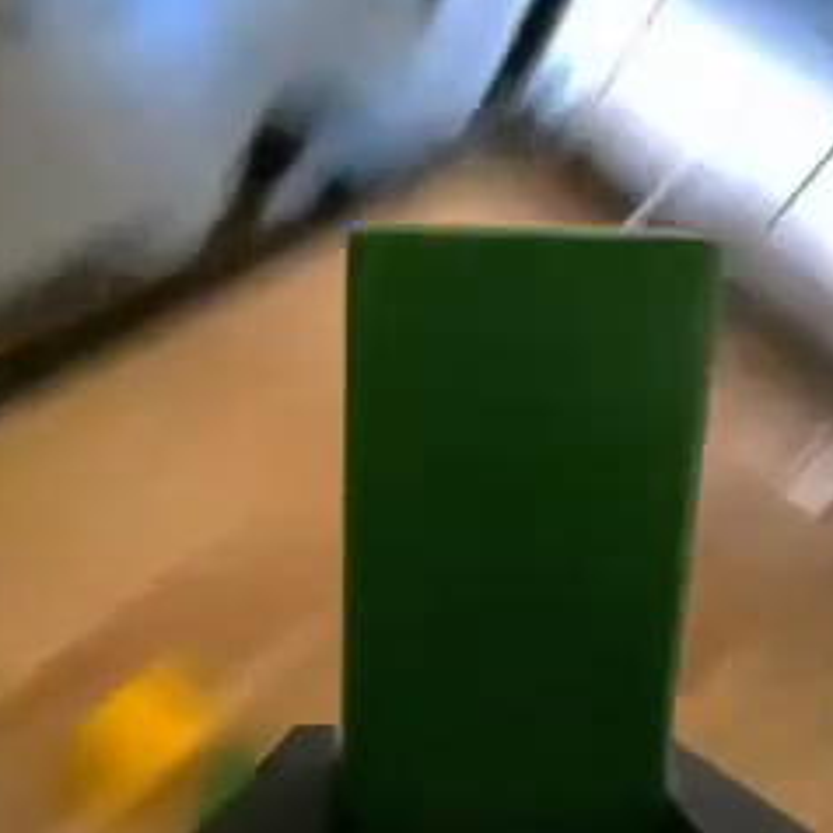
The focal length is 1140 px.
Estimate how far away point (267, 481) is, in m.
0.495
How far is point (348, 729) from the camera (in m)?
0.084
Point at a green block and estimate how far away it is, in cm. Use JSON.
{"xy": [526, 365], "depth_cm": 7.7}
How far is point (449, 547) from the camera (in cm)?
8.0
